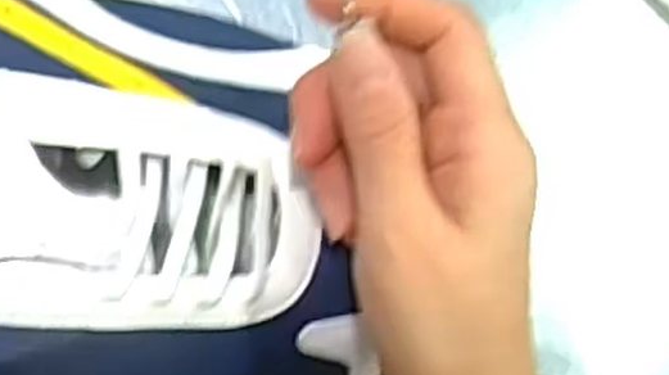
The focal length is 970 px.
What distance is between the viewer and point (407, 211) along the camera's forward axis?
0.887ft

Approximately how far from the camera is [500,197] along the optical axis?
26.8 centimetres

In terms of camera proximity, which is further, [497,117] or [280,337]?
[280,337]

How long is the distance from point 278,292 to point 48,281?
0.079m

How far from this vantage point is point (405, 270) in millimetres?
270

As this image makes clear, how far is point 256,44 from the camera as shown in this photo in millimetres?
348

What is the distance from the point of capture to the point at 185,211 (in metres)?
0.308

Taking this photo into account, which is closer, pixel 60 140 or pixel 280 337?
pixel 60 140

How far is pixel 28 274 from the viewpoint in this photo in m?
0.274

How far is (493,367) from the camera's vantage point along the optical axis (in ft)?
0.930

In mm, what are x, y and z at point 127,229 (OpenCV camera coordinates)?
(-64, 13, 296)

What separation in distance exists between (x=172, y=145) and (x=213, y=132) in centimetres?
1.6

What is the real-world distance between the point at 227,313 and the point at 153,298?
2.9cm

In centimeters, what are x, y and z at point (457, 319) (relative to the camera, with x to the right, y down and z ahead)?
(3.3, 3.6, 27.3)

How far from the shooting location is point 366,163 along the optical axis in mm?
273

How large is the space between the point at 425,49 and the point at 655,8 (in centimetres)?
14.9

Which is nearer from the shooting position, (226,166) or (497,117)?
(497,117)

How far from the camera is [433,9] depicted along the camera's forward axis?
0.917 feet

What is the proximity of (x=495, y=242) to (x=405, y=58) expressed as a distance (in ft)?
0.198

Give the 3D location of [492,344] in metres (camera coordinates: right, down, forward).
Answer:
(0.043, 0.044, 0.281)
